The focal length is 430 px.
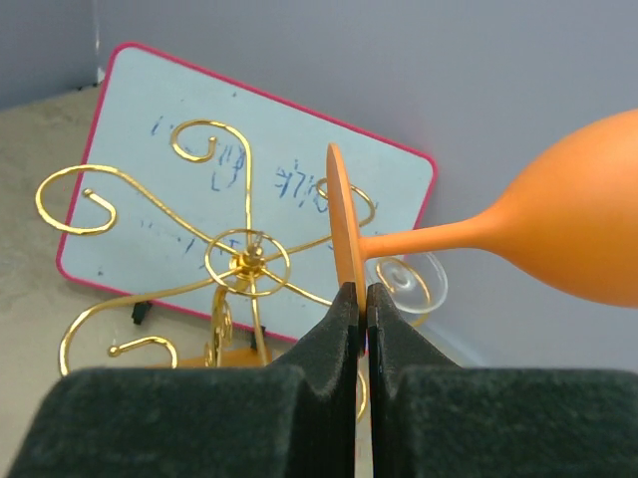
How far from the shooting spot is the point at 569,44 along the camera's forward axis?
434 mm

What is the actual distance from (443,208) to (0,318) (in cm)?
56.6

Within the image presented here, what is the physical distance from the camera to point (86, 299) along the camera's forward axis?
58.3 cm

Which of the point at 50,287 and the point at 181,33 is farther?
the point at 181,33

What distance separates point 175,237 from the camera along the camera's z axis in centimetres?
56.6

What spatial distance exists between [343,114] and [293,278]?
0.245m

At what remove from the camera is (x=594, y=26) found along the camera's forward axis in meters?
0.416

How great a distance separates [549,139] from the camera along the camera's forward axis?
1.598ft

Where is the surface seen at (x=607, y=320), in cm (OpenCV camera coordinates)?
(39.6, 11.2, 55.0)

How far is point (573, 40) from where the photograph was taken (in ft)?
1.413

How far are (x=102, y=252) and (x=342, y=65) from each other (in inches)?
15.43

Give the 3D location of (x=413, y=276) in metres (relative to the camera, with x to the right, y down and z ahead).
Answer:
(0.071, 0.028, 0.319)

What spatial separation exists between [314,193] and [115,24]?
20.43 inches

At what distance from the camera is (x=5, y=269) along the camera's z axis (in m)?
0.576

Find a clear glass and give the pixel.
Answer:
(415, 284)

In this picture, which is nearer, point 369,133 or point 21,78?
point 369,133

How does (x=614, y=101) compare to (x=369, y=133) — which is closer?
(x=614, y=101)

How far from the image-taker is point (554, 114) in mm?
472
